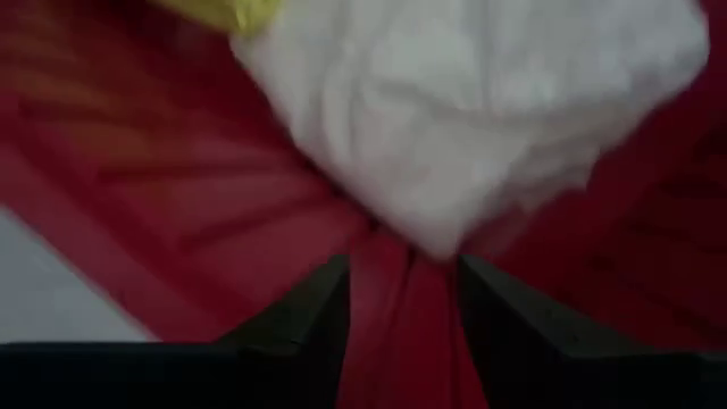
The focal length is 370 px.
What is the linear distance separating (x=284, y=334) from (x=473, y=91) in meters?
0.185

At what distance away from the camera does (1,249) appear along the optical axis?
0.302m

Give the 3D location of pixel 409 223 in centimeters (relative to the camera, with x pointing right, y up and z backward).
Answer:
(2.7, -1.0, -22.4)

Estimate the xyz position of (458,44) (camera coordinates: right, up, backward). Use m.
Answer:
(0.054, 0.093, -0.212)

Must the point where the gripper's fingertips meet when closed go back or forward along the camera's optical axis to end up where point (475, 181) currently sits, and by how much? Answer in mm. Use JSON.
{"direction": "forward", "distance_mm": 106}

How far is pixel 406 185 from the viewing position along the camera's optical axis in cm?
22.2

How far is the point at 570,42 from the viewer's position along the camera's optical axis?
200 mm

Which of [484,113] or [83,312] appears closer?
[484,113]

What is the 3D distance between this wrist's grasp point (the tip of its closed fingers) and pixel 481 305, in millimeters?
28

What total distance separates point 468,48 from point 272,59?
0.432 ft

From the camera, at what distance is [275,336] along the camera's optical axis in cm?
6.1

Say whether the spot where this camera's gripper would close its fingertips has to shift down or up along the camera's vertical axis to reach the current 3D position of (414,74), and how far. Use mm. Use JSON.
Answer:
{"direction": "up", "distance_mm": 95}

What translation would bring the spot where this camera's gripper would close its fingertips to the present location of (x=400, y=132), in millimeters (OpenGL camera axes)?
(10, 62, -109)

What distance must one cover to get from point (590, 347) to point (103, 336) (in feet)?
1.142

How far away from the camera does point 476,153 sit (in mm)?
215

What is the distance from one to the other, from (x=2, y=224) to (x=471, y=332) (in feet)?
1.280

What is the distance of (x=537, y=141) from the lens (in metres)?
0.211

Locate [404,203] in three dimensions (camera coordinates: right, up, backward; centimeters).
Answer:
(2.4, 0.2, -22.3)

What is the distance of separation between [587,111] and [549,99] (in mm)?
24

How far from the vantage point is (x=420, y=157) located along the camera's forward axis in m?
0.219

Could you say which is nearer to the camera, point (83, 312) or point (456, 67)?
point (456, 67)

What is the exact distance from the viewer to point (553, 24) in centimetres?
20.2

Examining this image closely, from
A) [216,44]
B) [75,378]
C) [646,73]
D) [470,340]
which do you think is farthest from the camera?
[216,44]

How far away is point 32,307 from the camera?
0.977 feet

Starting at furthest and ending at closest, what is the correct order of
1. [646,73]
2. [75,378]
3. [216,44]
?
[216,44] > [646,73] > [75,378]

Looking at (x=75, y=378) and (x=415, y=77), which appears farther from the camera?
(x=415, y=77)

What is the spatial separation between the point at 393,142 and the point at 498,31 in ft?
0.280
